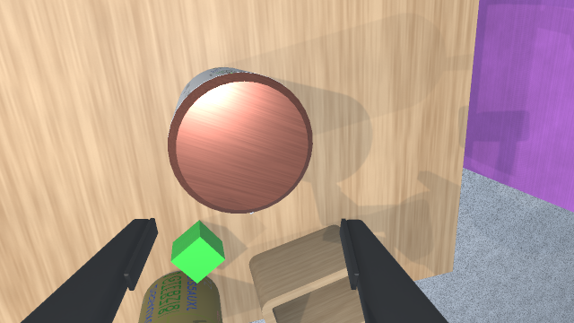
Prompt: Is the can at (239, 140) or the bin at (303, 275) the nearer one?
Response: The can

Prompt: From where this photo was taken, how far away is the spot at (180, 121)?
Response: 15.8 cm

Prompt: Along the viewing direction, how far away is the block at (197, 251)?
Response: 26.6 cm

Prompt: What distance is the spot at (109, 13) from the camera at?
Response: 23.2 cm

